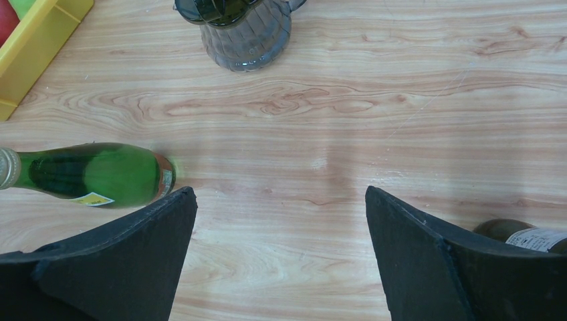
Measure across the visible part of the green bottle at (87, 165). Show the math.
Real size ~ 5.3 cm
Opposite edges: (87, 144), (87, 204)
Apparent size = 204 - 144 = 60 px
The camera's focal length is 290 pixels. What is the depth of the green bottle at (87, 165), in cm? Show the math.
Depth = focal length * real size / apparent size = 290 * 5.3 / 60 = 25.6 cm
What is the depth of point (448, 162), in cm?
30.4
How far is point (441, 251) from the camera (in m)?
0.077
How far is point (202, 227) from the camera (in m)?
0.344
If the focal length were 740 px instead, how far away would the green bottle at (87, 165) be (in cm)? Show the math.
Depth = focal length * real size / apparent size = 740 * 5.3 / 60 = 65.4 cm
